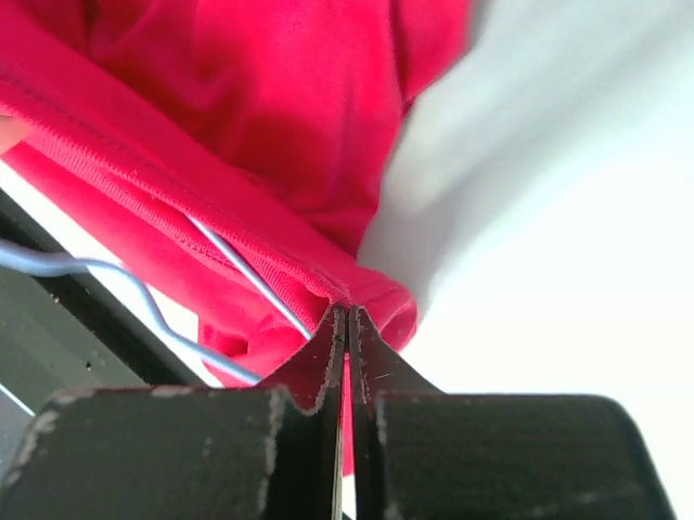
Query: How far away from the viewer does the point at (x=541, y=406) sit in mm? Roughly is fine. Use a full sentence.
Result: The estimated depth of the point at (x=541, y=406) from the camera is 33 millimetres.
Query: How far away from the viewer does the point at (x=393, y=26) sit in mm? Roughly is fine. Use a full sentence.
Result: The estimated depth of the point at (x=393, y=26) from the camera is 165 millimetres.
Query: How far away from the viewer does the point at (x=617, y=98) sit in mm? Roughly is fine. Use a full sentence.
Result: The estimated depth of the point at (x=617, y=98) from the camera is 173 millimetres.
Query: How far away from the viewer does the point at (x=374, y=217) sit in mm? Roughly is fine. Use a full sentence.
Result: The estimated depth of the point at (x=374, y=217) from the camera is 218 millimetres.
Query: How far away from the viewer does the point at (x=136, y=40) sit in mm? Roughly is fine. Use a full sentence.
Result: The estimated depth of the point at (x=136, y=40) from the camera is 190 millimetres.
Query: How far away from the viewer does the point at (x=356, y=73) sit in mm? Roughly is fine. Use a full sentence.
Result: The estimated depth of the point at (x=356, y=73) from the camera is 176 millimetres.
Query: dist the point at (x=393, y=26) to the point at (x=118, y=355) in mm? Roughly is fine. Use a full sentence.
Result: The point at (x=118, y=355) lies at a distance from the point at (x=393, y=26) of about 284 millimetres.
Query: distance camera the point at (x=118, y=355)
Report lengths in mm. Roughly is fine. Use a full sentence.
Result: The photo places the point at (x=118, y=355) at a depth of 307 millimetres.
